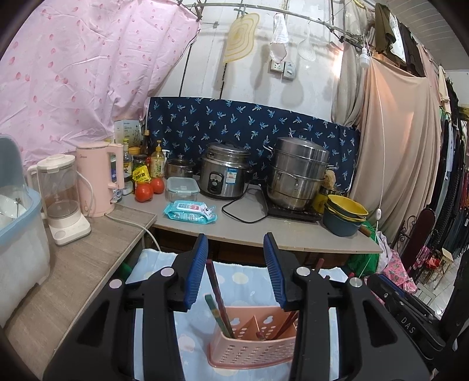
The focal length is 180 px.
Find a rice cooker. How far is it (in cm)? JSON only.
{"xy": [224, 174], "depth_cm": 85.9}
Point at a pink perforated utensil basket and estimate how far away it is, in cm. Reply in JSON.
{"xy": [253, 343], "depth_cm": 17.5}
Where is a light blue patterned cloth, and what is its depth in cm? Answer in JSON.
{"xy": [240, 278], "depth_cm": 46.4}
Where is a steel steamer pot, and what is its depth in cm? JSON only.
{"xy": [297, 173], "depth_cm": 77.1}
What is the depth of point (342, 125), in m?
1.05
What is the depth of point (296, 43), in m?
0.94
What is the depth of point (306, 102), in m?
1.10
